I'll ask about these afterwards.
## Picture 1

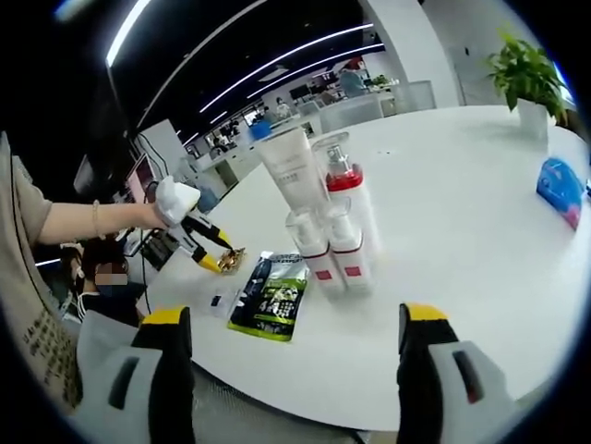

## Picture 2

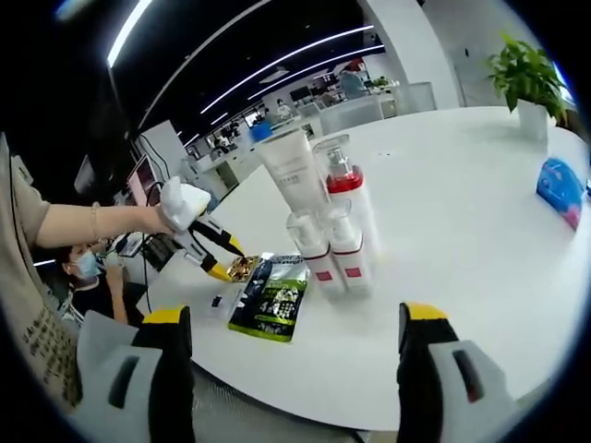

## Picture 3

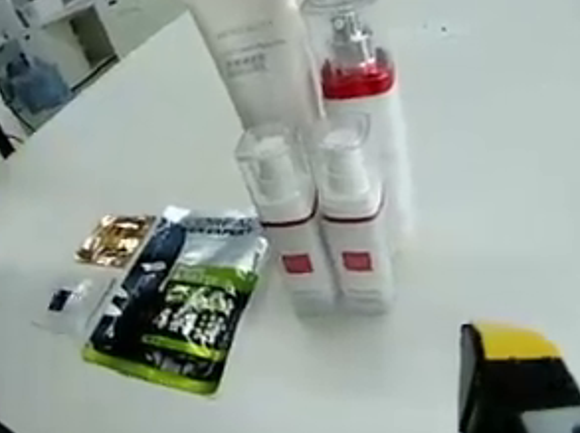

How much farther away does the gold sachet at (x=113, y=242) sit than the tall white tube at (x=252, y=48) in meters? ~0.16 m
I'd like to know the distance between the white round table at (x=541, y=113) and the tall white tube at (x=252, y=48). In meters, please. ~0.28 m
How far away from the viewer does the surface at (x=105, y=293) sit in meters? ~0.31 m
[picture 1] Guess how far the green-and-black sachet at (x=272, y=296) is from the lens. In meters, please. ~0.27 m
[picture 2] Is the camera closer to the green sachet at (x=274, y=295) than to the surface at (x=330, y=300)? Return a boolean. False
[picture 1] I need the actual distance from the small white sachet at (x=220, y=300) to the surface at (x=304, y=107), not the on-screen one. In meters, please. ~3.61 m
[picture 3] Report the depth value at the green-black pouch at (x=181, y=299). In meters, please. ~0.29 m
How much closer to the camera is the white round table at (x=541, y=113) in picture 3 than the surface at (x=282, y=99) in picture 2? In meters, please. 4.51 m
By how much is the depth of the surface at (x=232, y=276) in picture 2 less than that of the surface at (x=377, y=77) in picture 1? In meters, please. 3.25 m
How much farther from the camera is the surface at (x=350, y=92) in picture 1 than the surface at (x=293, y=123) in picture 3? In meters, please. 2.99 m
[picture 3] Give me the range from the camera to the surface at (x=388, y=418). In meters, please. ~0.19 m
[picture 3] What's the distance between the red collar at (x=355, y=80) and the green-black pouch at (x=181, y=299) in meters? ~0.19 m
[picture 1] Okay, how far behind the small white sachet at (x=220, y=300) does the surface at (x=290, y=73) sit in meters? ~3.93 m
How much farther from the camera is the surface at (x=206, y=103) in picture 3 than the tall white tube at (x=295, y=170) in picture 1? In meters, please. 0.33 m
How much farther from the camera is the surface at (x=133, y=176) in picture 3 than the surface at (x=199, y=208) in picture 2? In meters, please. 0.16 m
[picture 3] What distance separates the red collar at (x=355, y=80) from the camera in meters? ~0.20 m
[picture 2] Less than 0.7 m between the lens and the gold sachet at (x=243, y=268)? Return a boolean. True
